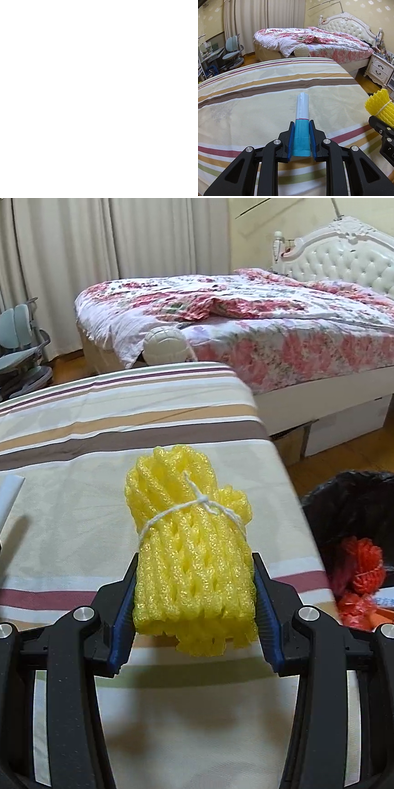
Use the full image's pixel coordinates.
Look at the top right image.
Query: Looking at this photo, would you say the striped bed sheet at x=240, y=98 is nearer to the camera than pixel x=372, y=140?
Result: no
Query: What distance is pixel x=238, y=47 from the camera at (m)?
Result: roughly 1.741 meters
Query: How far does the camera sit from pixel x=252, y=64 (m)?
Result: roughly 0.315 meters
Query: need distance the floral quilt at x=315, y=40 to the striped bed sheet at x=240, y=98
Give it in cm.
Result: roughly 65.4 centimeters
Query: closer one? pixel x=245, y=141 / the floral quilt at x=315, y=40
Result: pixel x=245, y=141
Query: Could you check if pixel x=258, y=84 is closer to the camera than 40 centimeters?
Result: yes
